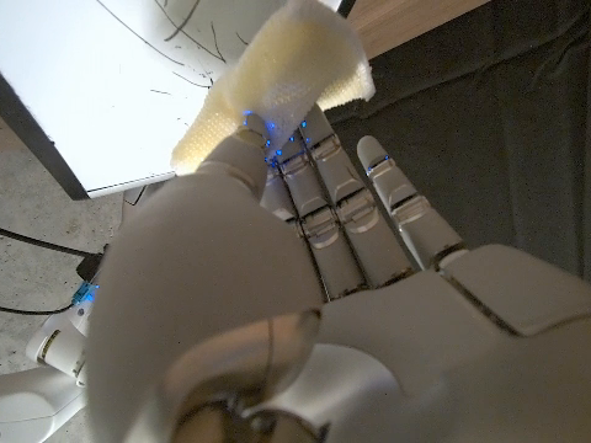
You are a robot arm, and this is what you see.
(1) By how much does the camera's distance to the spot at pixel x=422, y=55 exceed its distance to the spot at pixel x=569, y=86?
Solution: about 13.6 cm
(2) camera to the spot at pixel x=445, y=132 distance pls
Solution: about 50.0 cm
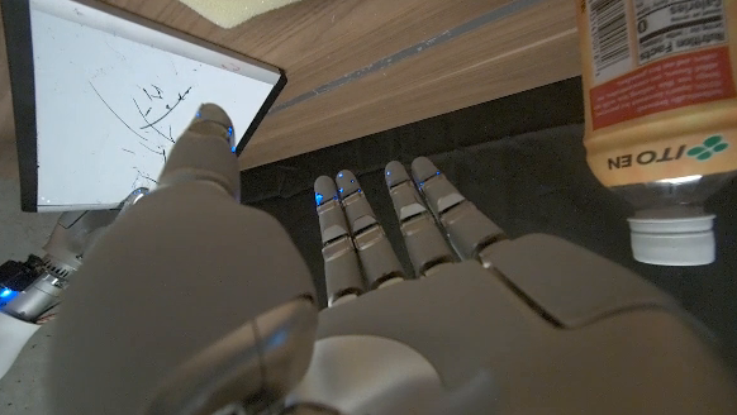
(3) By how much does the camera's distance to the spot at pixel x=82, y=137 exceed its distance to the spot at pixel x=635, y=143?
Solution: about 12.3 cm
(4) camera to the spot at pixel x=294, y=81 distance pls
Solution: about 36.0 cm
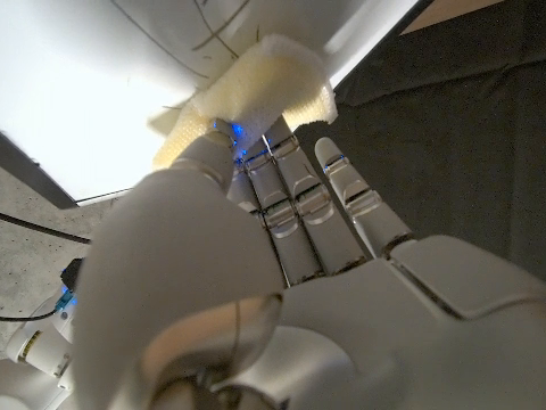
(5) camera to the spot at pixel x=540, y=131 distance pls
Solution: about 36.6 cm
